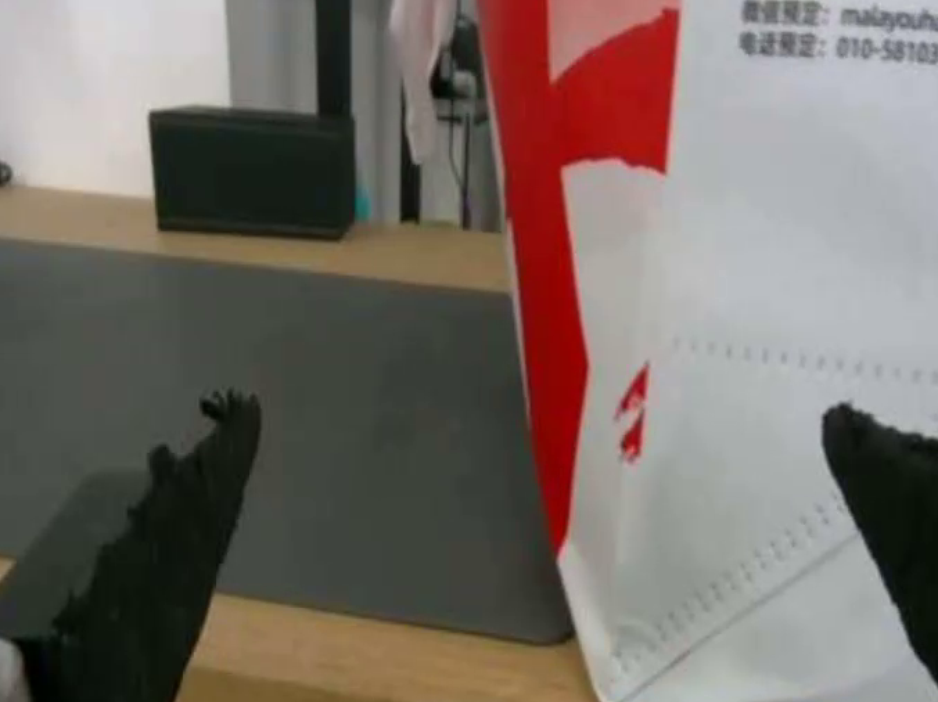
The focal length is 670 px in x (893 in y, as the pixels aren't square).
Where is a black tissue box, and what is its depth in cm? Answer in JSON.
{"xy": [234, 168], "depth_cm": 71.7}
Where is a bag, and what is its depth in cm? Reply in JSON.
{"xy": [826, 161], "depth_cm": 17.6}
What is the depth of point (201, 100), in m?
0.852
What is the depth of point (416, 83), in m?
0.286
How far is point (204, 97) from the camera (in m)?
0.851
